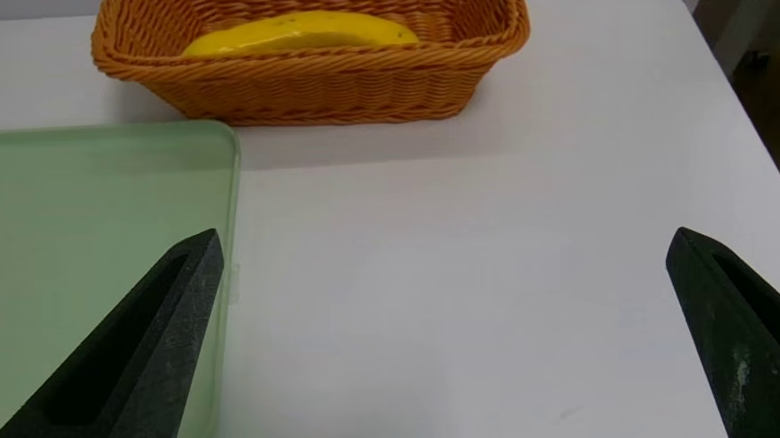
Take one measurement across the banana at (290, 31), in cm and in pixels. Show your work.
Actual size ≈ 15.5 cm
Endpoints: (198, 38), (401, 24)
Size in pixels = sqrt((401 - 198)^2 + (38 - 24)^2) = 203 px
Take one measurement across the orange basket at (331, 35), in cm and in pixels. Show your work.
Actual size ≈ 29.1 cm
Endpoints: (93, 35), (528, 35)
Size in pixels = 528 - 93 = 435 px
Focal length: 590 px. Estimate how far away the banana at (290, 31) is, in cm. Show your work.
Depth = focal length * actual size / size in pixels = 590 * 15.5 / 203 = 45.0 cm
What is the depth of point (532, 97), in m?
0.48
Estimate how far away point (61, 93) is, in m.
0.49
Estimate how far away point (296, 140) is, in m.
0.46
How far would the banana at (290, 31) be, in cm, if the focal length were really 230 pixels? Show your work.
Depth = focal length * actual size / size in pixels = 230 * 15.5 / 203 = 17.6 cm
